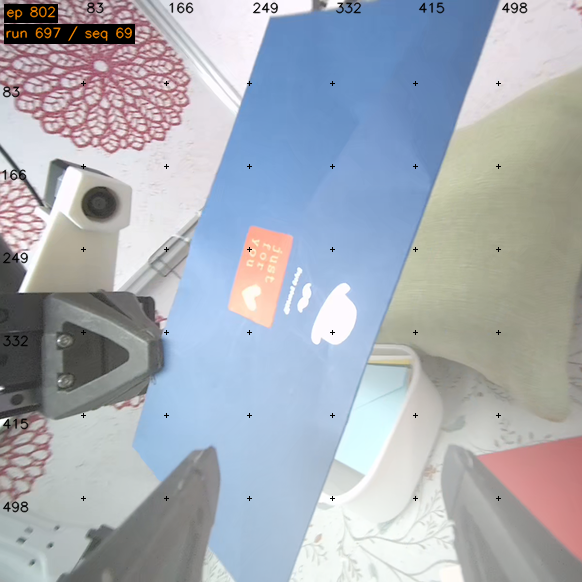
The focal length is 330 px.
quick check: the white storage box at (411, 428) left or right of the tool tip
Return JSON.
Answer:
{"answer": "right"}
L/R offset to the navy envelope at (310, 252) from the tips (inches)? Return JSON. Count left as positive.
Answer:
{"left_in": 0.3}
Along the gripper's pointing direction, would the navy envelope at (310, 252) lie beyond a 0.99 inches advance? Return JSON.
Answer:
{"answer": true}
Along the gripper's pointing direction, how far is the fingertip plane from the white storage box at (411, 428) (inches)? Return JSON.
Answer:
{"answer_in": 5.9}
